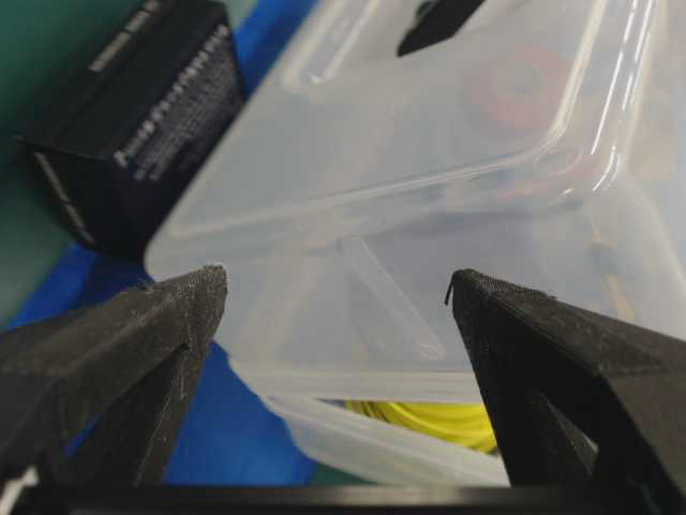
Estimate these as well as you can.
From where the picture was taken, the spot at (91, 382) is about 9.6 centimetres away.
Out of the spot at (122, 72) and the spot at (243, 109), closest to the camera is the spot at (122, 72).
Measured from the camera, the spot at (177, 401) is 13.6 centimetres away.
In camera coordinates, the spot at (150, 208) has a depth of 35.0 centimetres.
In the real scene, the spot at (601, 289) and the spot at (177, 401) are separated by 29.1 centimetres, point to point.
Measured in 3D, the distance from the spot at (193, 100) to the spot at (150, 208) is 6.1 centimetres.
